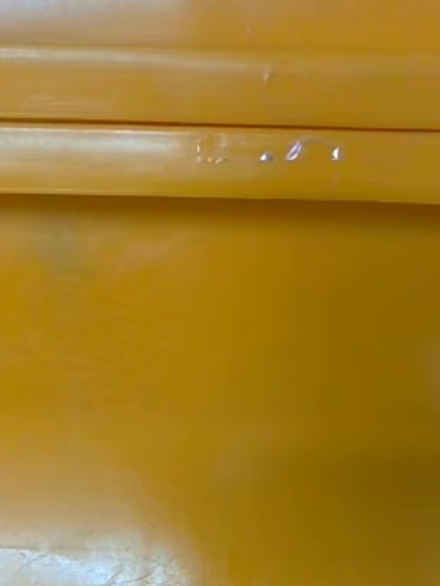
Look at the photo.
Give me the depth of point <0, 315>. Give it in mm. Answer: 221
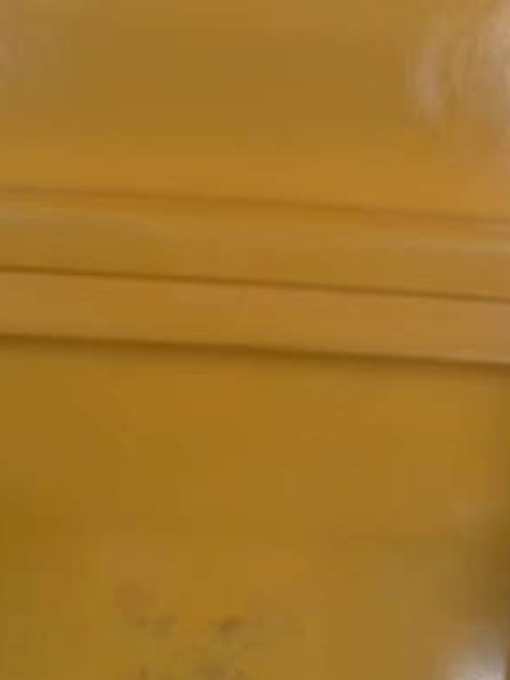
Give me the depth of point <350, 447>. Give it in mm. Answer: 242
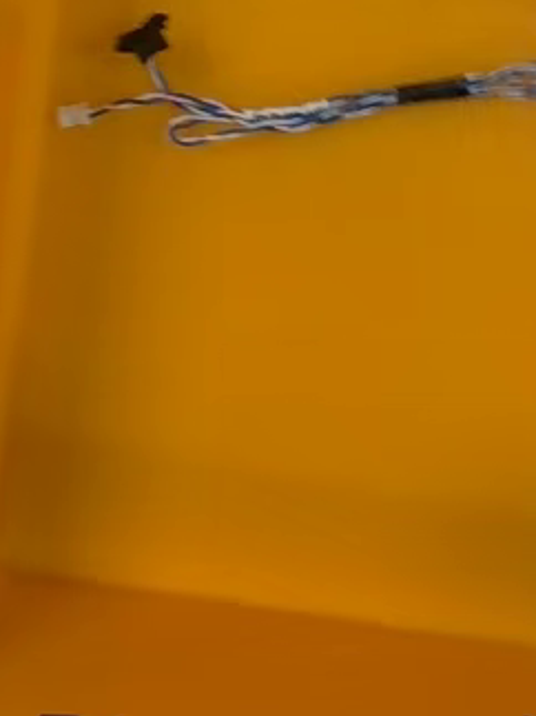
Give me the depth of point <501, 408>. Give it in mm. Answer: 268
